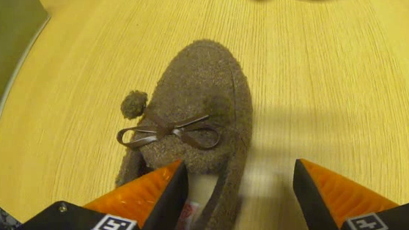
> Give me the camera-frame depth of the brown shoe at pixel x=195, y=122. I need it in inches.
6.9
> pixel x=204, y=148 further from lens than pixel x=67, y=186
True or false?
False.
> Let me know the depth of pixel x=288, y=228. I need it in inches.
7.3
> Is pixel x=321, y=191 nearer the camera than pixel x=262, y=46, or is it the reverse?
pixel x=321, y=191
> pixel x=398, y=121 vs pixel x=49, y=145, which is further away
pixel x=49, y=145
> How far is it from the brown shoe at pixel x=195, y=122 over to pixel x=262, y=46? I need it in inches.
5.9
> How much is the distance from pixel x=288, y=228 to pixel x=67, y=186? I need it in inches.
9.1
